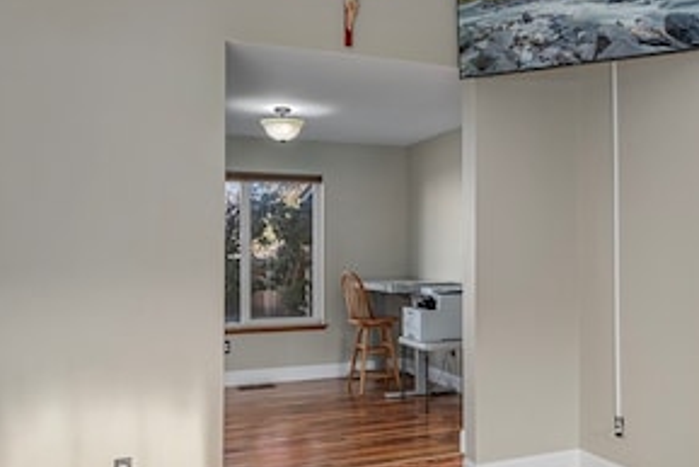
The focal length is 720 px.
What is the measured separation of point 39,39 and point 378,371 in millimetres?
4462

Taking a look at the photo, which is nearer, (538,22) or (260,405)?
(538,22)

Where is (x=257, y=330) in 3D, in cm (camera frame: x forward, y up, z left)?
(685, -93, 83)

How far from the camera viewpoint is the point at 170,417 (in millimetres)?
3482

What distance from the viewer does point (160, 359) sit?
3487mm

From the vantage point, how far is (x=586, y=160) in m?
4.27

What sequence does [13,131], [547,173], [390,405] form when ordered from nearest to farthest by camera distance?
[13,131] < [547,173] < [390,405]

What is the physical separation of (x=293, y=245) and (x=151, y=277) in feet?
11.8

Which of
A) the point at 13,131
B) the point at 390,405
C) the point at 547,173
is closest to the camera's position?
the point at 13,131

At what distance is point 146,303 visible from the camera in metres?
3.49

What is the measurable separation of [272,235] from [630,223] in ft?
12.7

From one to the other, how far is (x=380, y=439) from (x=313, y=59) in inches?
93.0

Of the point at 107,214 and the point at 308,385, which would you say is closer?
the point at 107,214

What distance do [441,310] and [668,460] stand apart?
2.32m

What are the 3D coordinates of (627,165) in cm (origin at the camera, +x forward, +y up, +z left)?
(391, 37, -156)

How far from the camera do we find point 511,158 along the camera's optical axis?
13.7 ft

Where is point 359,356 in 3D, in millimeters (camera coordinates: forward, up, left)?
(6782, -1179, -112)

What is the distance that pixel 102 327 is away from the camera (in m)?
3.42

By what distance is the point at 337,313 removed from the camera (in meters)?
7.07

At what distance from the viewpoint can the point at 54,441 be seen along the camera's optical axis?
332 cm

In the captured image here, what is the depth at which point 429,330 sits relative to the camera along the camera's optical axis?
5.56 metres

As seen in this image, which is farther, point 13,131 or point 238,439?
point 238,439

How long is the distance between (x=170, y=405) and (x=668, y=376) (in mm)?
2492
